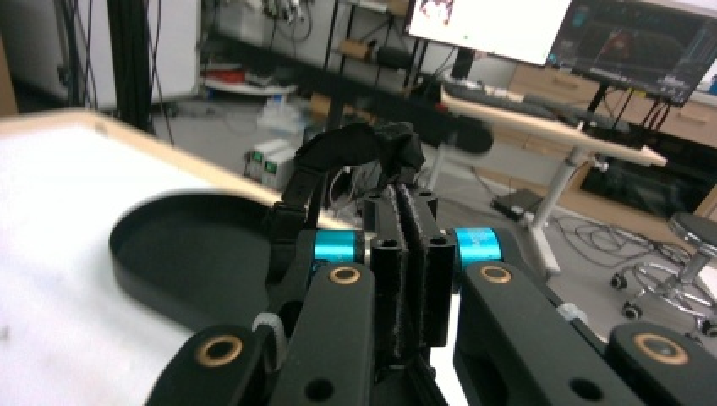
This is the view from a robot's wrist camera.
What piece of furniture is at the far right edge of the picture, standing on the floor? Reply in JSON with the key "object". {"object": "stool"}
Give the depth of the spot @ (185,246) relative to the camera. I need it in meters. ~0.36 m
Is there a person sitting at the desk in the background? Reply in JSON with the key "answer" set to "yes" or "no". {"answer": "no"}
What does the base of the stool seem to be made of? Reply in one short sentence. It seems to be made of shiny metal.
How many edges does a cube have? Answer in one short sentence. A cube has twelve edges.
